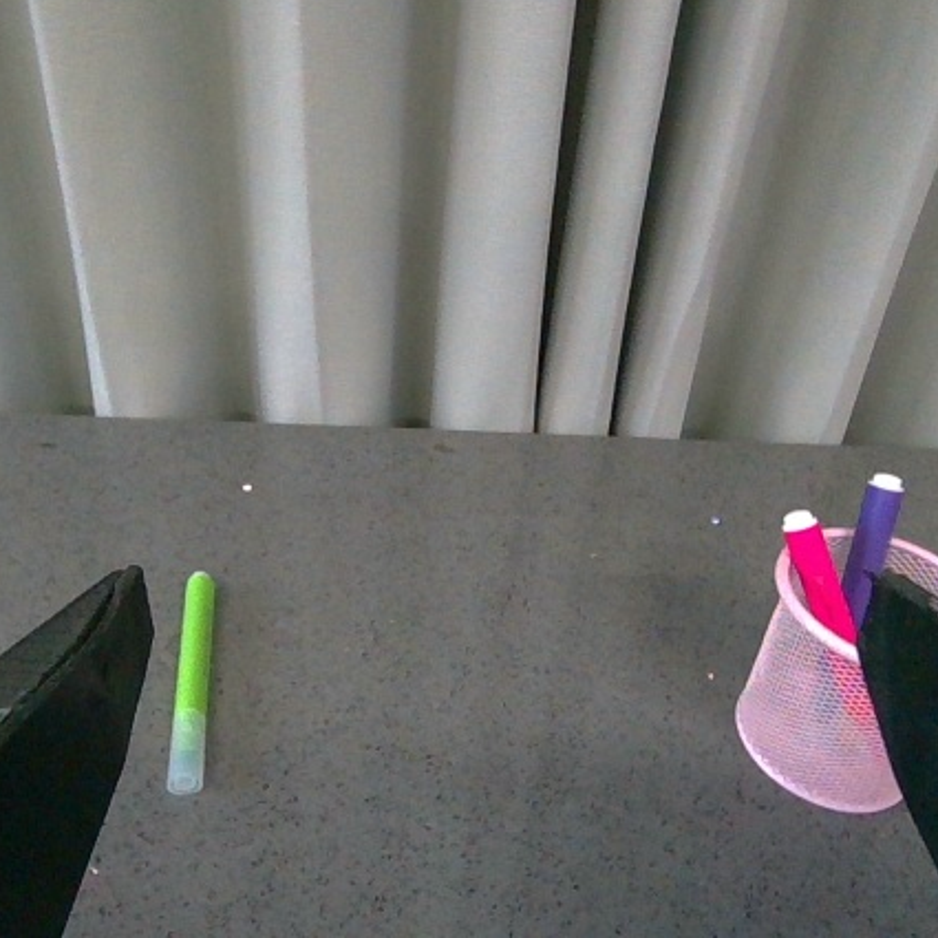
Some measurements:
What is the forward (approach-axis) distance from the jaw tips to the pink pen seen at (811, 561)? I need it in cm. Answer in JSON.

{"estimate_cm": 21.0}

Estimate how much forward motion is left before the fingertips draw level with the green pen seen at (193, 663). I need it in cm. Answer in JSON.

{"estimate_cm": 24.3}

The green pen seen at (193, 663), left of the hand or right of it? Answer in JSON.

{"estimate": "left"}

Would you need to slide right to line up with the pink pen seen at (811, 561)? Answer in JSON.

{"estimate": true}

